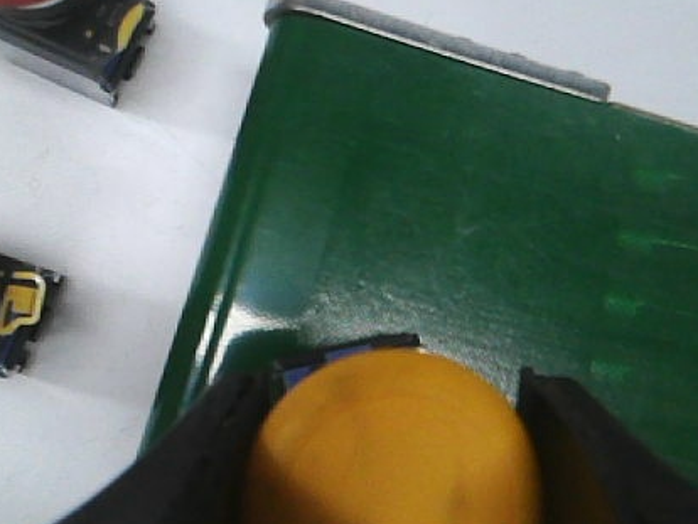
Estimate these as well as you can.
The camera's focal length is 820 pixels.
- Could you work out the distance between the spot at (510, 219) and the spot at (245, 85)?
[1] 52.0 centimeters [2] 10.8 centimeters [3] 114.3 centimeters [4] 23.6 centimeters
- 2
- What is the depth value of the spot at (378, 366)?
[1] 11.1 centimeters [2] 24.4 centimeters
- 1
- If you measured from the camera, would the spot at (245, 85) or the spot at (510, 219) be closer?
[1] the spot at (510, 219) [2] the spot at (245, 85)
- 1
